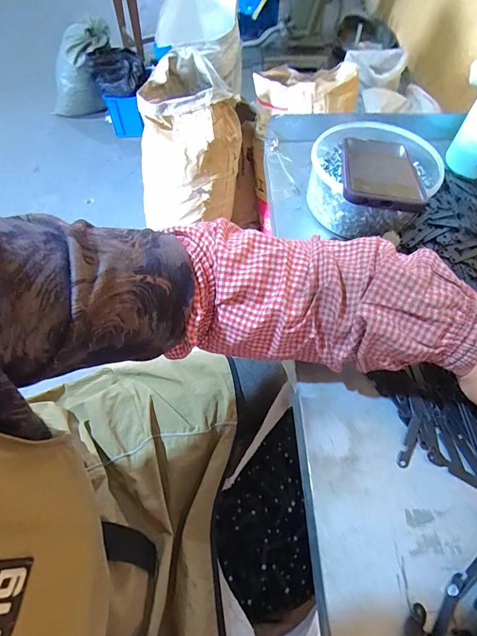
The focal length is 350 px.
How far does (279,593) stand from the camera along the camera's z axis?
1.838 ft

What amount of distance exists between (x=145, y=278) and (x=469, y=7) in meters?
2.552

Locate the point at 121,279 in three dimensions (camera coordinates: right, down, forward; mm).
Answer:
(-73, -24, 217)

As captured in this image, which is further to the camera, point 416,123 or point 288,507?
point 288,507

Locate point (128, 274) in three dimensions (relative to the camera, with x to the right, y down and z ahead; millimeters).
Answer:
(-69, -27, 221)

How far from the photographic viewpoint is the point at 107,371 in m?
0.547

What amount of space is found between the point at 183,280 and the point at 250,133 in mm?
1333

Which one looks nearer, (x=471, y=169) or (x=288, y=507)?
(x=471, y=169)

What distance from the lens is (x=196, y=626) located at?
1.292 feet

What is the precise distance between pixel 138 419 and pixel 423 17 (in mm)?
2751

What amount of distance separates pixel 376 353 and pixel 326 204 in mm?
225

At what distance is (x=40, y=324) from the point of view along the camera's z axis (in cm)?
18.8

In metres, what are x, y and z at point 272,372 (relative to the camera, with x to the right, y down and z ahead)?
(0.052, 0.083, 0.532)

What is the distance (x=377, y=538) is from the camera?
0.875 ft

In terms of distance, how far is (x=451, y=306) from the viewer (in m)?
0.243

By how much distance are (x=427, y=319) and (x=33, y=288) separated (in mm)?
246

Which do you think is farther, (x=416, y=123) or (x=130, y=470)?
(x=416, y=123)

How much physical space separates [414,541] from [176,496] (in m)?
0.294

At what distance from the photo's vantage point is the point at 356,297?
258 millimetres

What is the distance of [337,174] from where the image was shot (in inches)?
17.06

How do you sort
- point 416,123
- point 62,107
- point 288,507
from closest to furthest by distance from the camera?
1. point 416,123
2. point 288,507
3. point 62,107

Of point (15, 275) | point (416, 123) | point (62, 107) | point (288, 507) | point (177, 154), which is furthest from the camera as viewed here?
point (62, 107)

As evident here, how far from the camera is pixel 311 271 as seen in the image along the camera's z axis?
0.266m
